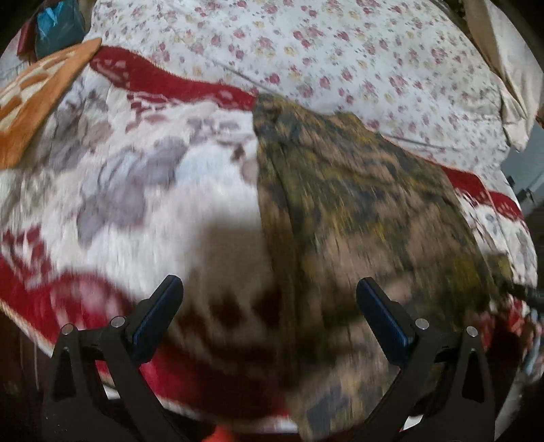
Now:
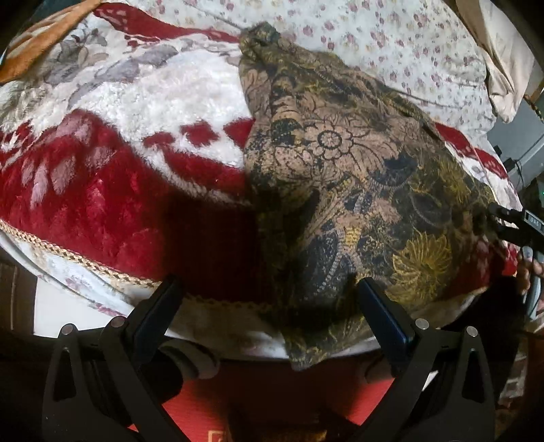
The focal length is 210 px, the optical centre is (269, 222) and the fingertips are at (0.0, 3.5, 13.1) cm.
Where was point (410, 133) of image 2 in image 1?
[429, 231]
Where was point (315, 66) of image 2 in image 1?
[339, 167]
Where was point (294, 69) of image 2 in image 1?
[317, 187]
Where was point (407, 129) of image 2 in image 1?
[426, 229]
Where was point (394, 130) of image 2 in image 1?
[414, 244]
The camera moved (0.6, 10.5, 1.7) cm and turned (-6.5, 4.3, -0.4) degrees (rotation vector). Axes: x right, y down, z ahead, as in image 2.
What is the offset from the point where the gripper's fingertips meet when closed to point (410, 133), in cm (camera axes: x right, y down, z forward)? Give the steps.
Same point in image 1: (429, 231)
Lens distortion: too large to triangulate
Depth by eye ≈ 20.7 cm
Right of the camera ≈ 18.2 cm
Down from the camera ≈ -11.5 cm
From the fingertips = (right, down, depth) - fingertips = (18.2, -11.5, 20.7) - (0.0, 3.5, 13.1) = (18.2, -15.0, 7.6) cm
Would closing now pinch that exact spot? no
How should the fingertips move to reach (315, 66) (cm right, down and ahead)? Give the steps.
Same point in image 1: (339, 167)
Lens distortion: too large to triangulate
Depth by eye ≈ 20.0 cm
Right of the camera ≈ 5.7 cm
Down from the camera ≈ -19.2 cm
From the fingertips = (right, down, depth) - fingertips = (5.7, -19.2, 20.0) - (0.0, 3.5, 13.1) = (5.7, -22.7, 6.9) cm
Would closing now pinch that exact spot? no
